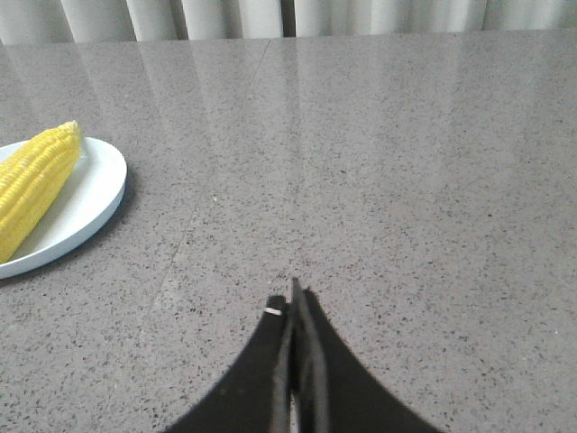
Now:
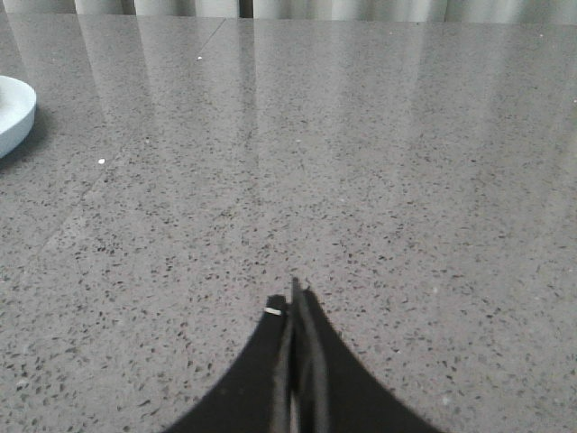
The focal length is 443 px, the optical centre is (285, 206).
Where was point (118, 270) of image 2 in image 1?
[207, 329]
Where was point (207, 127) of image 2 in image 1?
[262, 181]
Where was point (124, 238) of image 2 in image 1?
[208, 299]
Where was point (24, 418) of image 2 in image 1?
out of view
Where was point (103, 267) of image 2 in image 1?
[196, 326]
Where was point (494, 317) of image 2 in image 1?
[487, 376]
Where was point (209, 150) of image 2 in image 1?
[265, 207]
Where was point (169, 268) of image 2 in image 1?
[242, 327]
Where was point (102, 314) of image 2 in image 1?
[200, 368]
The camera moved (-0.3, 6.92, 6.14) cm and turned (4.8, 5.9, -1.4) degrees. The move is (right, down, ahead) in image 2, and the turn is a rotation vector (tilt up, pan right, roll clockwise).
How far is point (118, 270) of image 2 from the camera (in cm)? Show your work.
Match in image 1: (207, 329)
Lens distortion: small
With the camera's turn undone = (207, 329) rotated by (-4.8, -5.9, 1.4) degrees = (152, 371)
Shift in y = 371 − 270 = 101 px
Pixels from centre = 371 − 206 = 165 px
Depth = (focal length × move down − pixels from centre × move ahead) / shift = (443 × 6.92 − 165 × 6.14) / 101 = (3065.56 − 1013.1) / 101 = 2052.46 / 101 = 20.3 cm
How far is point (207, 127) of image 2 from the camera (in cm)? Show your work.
Match in image 1: (262, 181)
Lens distortion: small
With the camera's turn undone = (262, 181) rotated by (-4.8, -5.9, 1.4) degrees = (216, 217)
Shift in y = 217 − 127 = 90 px
Pixels from centre = 217 − 206 = 11 px
Depth = (focal length × move down − pixels from centre × move ahead) / shift = (443 × 6.92 − 11 × 6.14) / 90 = (3065.56 − 67.54) / 90 = 2998.02 / 90 = 33.3 cm
